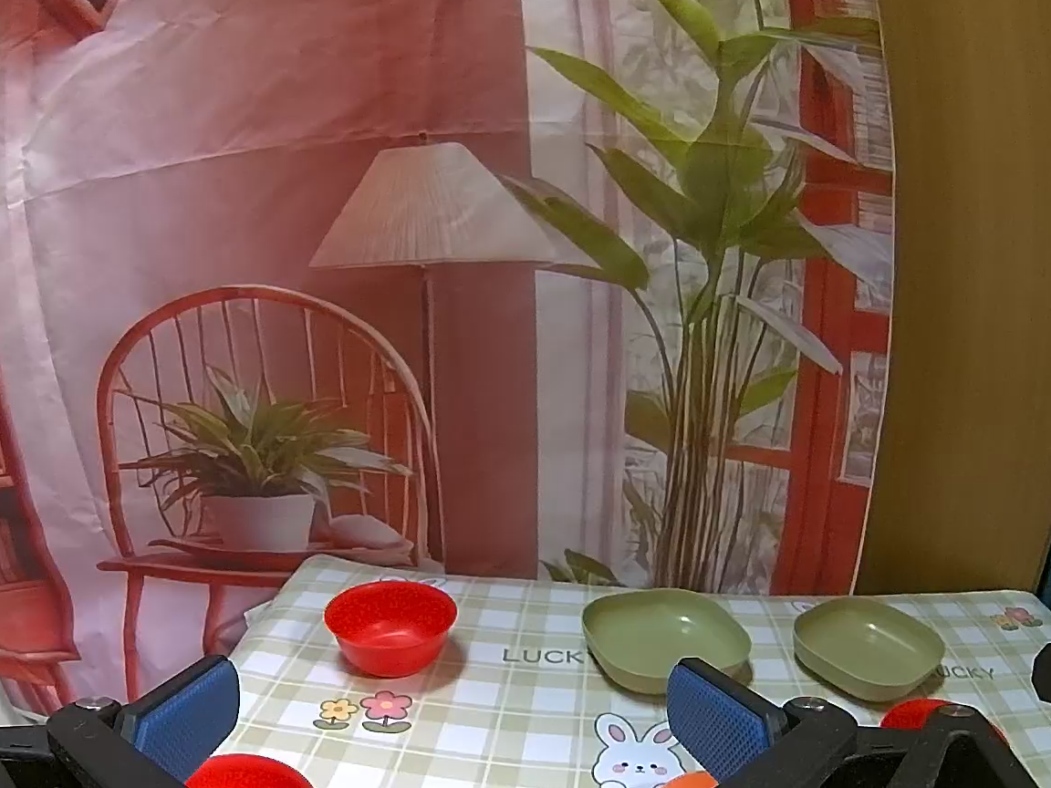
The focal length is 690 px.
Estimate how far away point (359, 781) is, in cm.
44.7
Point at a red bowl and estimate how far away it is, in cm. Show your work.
Pixel: (389, 627)
Edge pixels: (330, 629), (448, 629)
Size in the image = 448 - 330 = 118 px
True size: about 10.2 cm
Distance = focal length * true size / size in the image = 690 * 10.2 / 118 = 59.6 cm
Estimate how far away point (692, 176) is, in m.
0.57
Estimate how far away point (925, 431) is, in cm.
60.2
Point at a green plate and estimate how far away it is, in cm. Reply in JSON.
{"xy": [875, 652], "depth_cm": 54.9}
